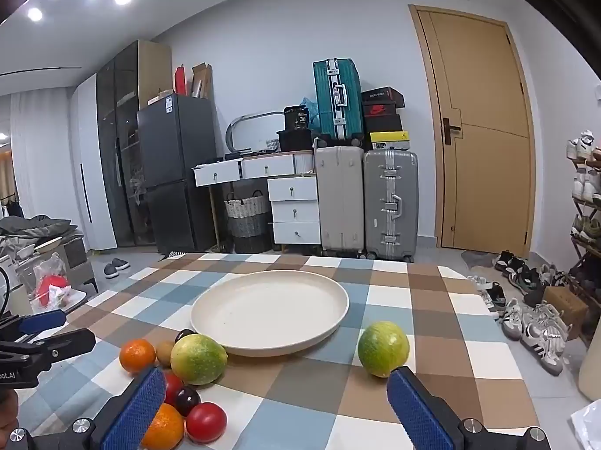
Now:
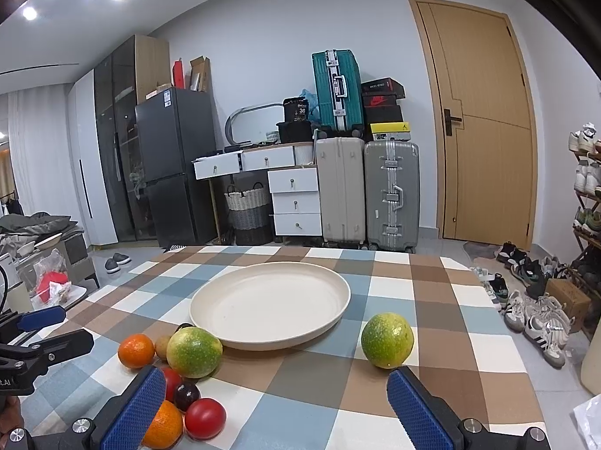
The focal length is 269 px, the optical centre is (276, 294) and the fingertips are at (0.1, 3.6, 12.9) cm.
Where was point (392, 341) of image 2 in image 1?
[386, 351]
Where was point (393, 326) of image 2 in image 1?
[388, 336]
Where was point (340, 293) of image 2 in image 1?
[338, 301]
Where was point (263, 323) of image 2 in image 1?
[263, 329]
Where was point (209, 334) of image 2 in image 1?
[213, 342]
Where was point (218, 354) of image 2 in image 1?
[223, 362]
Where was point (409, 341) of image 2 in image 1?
[404, 351]
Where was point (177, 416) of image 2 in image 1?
[178, 420]
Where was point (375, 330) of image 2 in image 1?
[370, 341]
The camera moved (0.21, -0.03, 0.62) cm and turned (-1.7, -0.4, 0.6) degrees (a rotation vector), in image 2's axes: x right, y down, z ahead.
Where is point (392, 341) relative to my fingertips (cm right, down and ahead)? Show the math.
In image 1: (386, 351)
Lens distortion: small
With the camera's turn undone = (386, 351) rotated by (1.7, 0.4, -0.6) degrees = (388, 342)
Shift in x = 388 - 392 = -4 px, too small to triangulate
Estimated depth: about 22.6 cm
Right of the camera: about 10.5 cm
Down from the camera: about 4.3 cm
Offset = (right, down, depth) - fingertips = (10.5, 4.3, 22.6) - (0.1, 3.6, 12.9) = (10.4, 0.7, 9.7) cm
Is that point where the fingertips would close? no
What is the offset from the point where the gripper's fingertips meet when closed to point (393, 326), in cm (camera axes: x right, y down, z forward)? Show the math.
In image 1: (388, 336)
Lens distortion: small
With the camera's turn undone = (388, 336) rotated by (1.7, 0.4, -0.6) degrees = (390, 327)
Shift in x = 390 - 393 = -3 px, too small to triangulate
Estimated depth: about 23.3 cm
Right of the camera: about 10.9 cm
Down from the camera: about 3.0 cm
Offset = (right, down, depth) - fingertips = (10.9, 3.0, 23.3) - (0.1, 3.6, 12.9) = (10.8, -0.6, 10.4) cm
Is that point where the fingertips would close? no
